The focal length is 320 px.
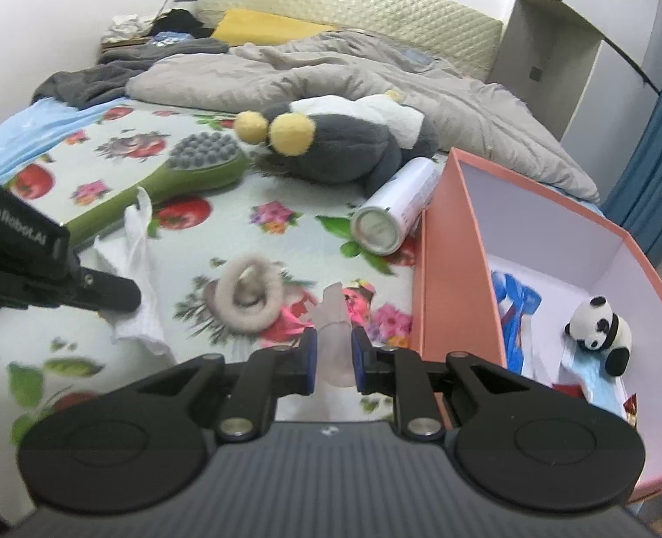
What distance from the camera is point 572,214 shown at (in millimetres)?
324

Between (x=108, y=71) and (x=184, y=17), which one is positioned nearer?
(x=108, y=71)

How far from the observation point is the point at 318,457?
49 millimetres

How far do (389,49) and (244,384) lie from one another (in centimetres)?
107.7

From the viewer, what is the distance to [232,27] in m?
1.253

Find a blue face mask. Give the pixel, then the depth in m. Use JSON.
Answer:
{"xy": [514, 300], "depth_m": 0.218}

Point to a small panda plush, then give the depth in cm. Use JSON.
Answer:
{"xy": [598, 329], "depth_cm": 25.4}

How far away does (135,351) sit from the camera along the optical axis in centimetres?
20.9

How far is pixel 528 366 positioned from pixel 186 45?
1150mm

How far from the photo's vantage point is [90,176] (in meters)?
0.342

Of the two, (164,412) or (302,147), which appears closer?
(164,412)

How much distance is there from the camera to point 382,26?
142.2 centimetres

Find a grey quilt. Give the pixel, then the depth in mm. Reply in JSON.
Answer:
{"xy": [326, 72], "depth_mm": 540}

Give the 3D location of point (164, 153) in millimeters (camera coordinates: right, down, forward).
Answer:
(-251, -173, 415)

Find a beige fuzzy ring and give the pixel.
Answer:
(248,295)

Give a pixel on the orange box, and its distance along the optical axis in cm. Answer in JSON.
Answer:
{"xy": [456, 266], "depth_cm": 21.5}

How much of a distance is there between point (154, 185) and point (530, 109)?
7.499ft

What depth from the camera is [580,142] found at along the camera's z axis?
140.4 cm

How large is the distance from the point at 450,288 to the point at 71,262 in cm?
22.1

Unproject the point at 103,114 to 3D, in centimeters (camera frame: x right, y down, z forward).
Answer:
(-45.3, -30.0, 45.9)

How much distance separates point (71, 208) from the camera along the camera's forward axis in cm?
29.4

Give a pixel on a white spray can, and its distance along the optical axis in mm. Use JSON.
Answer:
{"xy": [396, 206], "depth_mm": 326}

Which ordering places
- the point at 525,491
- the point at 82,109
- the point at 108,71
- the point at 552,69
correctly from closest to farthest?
the point at 525,491, the point at 82,109, the point at 108,71, the point at 552,69
